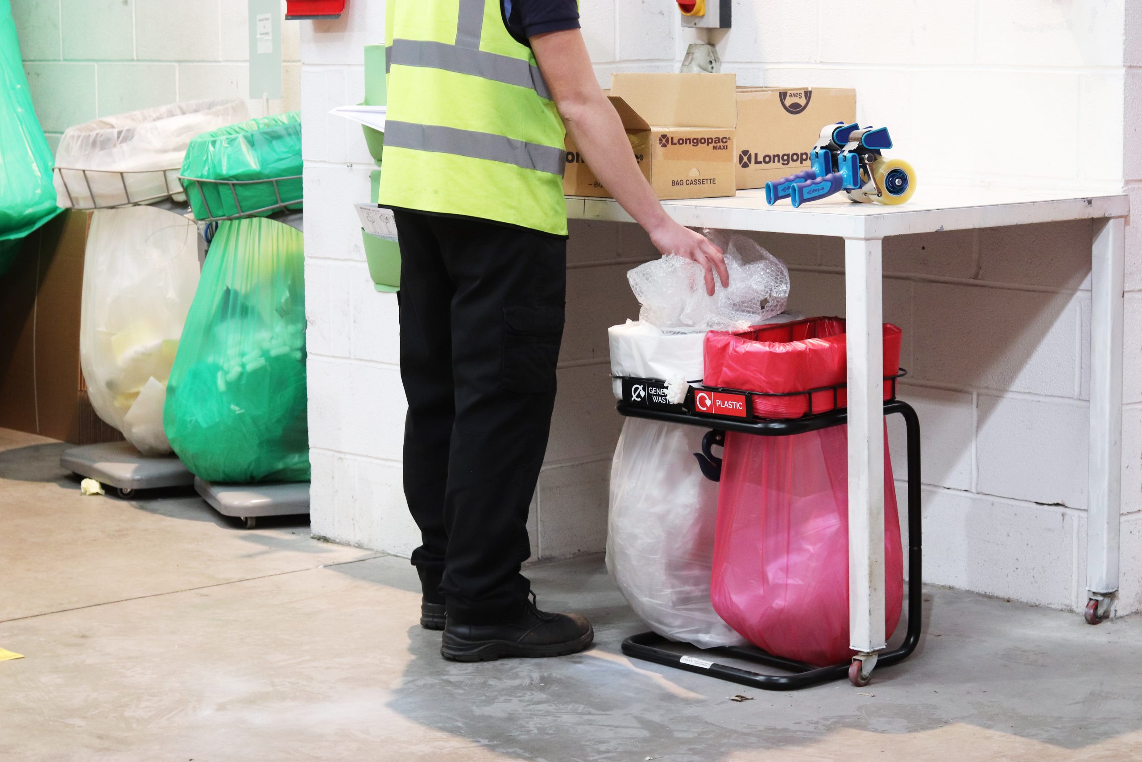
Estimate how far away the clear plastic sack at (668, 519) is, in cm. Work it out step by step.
Edges: (643, 419), (682, 641)
Physical size ≈ 37.3 cm
Apparent size = √((682 − 643)² + (641 − 419)²) = 225 px
Focal length ≈ 2750 px
Depth = focal length × physical size ÷ apparent size = 2750 × 37.3 ÷ 225 = 455.9 cm
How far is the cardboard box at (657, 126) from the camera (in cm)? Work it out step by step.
Edges: (566, 137), (734, 137)
Physical size ≈ 28.3 cm
Apparent size = 734 − 566 = 168 px
Depth = focal length × physical size ÷ apparent size = 2750 × 28.3 ÷ 168 = 463.2 cm
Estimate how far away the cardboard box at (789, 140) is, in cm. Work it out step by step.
Edges: (736, 119), (855, 119)
Physical size ≈ 21.3 cm
Apparent size = 855 − 736 = 119 px
Depth = focal length × physical size ÷ apparent size = 2750 × 21.3 ÷ 119 = 492.2 cm
